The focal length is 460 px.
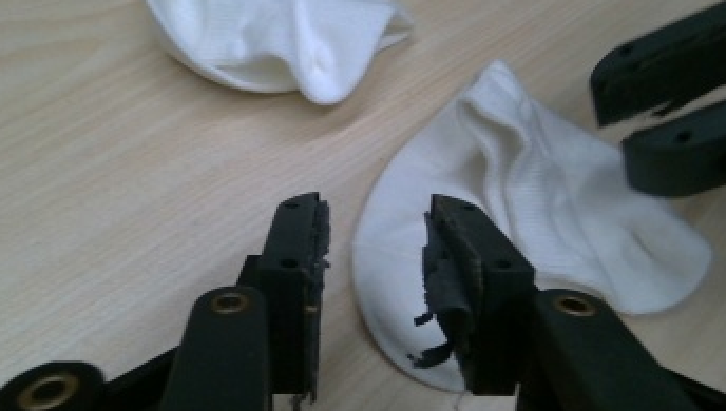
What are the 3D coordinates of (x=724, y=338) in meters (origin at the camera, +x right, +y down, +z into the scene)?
(0.116, 0.043, 0.153)

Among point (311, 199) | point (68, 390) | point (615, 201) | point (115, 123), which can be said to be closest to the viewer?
point (68, 390)

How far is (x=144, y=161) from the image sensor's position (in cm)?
14.7

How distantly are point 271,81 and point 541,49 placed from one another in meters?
0.126

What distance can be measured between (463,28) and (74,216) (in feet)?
0.568

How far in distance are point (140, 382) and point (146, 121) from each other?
0.116 m

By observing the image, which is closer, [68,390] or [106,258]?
[68,390]

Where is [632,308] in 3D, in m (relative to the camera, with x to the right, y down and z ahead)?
(0.087, 0.033, 0.151)

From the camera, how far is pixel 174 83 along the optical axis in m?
0.165

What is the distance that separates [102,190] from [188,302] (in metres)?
0.047

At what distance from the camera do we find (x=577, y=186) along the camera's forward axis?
0.569 ft

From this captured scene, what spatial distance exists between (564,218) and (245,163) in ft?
0.369

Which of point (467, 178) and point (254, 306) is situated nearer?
point (254, 306)

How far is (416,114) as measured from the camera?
178 millimetres

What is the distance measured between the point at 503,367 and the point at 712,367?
0.115 metres

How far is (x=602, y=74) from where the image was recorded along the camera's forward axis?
5.04 inches

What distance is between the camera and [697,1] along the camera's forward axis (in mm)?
254

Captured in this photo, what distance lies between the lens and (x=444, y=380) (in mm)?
128

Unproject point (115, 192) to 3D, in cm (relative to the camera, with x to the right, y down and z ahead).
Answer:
(-7.8, -0.4, 13.9)

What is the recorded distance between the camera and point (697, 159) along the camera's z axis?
109 millimetres

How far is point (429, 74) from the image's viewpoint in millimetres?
190

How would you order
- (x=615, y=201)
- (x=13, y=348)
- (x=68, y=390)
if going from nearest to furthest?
(x=68, y=390) < (x=13, y=348) < (x=615, y=201)

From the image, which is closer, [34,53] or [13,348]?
[13,348]
